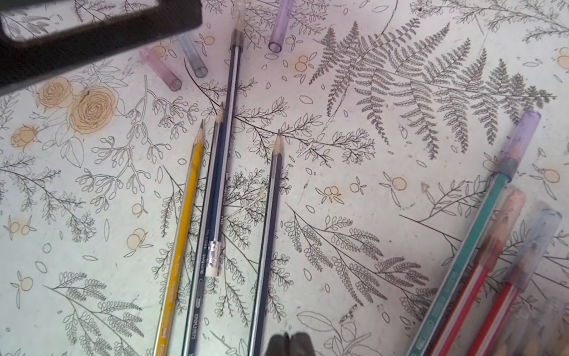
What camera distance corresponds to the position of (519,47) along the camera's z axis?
0.21 meters

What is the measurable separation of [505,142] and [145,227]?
9.32 inches

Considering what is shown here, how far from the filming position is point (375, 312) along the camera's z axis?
0.556 feet

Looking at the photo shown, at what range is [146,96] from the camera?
0.775 ft

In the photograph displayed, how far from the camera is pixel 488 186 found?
0.609ft

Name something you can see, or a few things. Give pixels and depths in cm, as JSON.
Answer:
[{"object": "loose purple cap", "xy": [280, 24], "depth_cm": 23.2}]

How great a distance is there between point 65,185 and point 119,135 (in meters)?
0.05

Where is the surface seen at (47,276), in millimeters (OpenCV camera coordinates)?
(-153, 59, 200)

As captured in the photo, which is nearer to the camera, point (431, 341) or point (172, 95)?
point (431, 341)

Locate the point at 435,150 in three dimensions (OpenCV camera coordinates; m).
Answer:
(0.096, -0.016, 0.196)

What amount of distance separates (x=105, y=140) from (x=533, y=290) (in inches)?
11.22

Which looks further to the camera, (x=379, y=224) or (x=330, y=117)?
(x=330, y=117)

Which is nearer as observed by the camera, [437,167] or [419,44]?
[437,167]

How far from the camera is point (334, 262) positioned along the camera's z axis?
0.594 ft

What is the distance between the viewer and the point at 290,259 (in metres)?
0.18

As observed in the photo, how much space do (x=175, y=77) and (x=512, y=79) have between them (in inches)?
9.44

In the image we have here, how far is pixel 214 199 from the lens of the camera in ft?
0.66

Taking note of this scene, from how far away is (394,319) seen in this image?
6.57 inches
